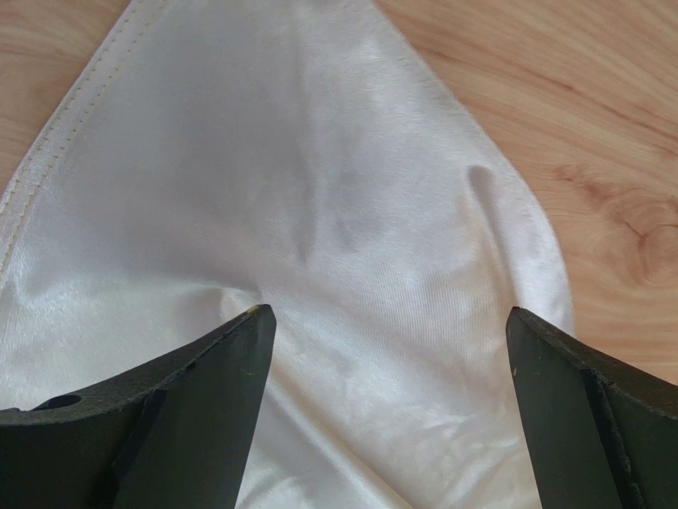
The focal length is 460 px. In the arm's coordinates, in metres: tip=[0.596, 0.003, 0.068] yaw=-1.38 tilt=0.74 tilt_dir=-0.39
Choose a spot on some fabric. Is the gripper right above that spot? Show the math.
Fabric: at (284, 212)
Going straight down, the gripper lands at: (340, 277)
Gap right in the picture ≈ -0.022 m
Gap up in the picture ≈ 0.029 m
Picture right, in the arm's axes = (cos(yaw), sin(yaw)) = (cos(-1.38), sin(-1.38)) = (0.190, -0.982)
Picture up, in the arm's axes = (-sin(yaw), cos(yaw)) = (0.982, 0.190)
Move = gap right × picture right + gap up × picture up = -0.022 × (0.190, -0.982) + 0.029 × (0.982, 0.190) = (0.024, 0.027) m
Goal = tip + move = (0.596, 0.003) + (0.024, 0.027) = (0.620, 0.030) m
Length of the move = √(0.024² + 0.027²) = 0.036 m
Lined up (within 0.02 m)? 0.036 ≥ 0.02, so no
